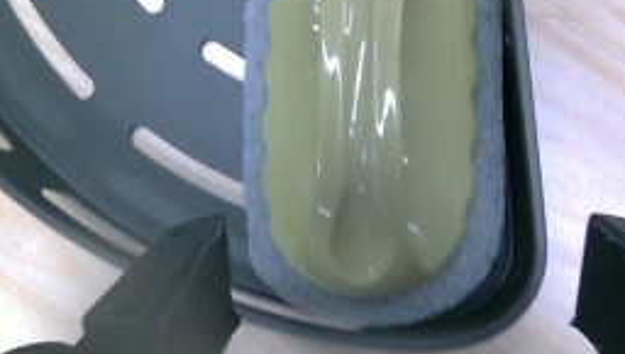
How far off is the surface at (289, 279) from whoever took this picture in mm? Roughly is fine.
159mm
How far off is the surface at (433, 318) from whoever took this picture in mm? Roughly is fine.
155mm
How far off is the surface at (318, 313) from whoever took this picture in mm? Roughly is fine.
159mm
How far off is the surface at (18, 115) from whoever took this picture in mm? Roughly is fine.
209mm
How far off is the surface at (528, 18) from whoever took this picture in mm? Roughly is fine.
181mm
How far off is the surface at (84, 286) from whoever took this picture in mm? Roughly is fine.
202mm
